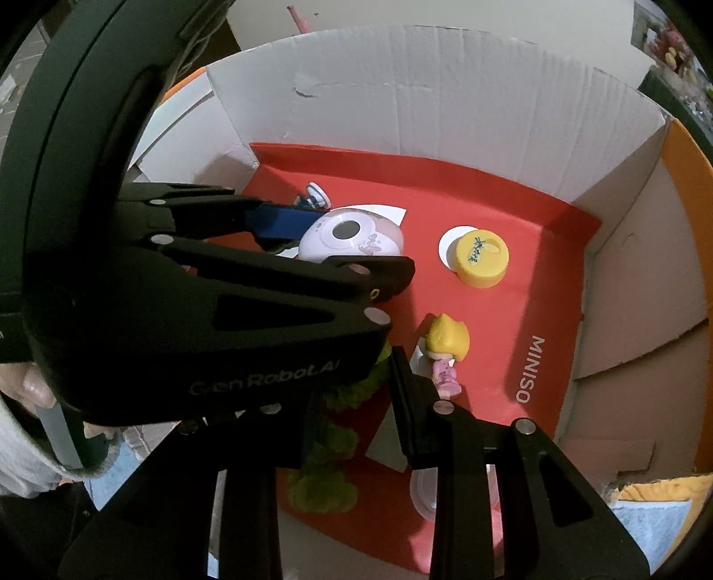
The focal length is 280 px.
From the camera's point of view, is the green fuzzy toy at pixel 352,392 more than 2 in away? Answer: yes
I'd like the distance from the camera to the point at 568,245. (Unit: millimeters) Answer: 118 mm
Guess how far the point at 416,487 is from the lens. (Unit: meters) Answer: 0.084 m
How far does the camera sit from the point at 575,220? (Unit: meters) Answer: 0.108 m
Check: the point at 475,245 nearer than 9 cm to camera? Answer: no
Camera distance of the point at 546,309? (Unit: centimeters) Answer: 11.1 cm
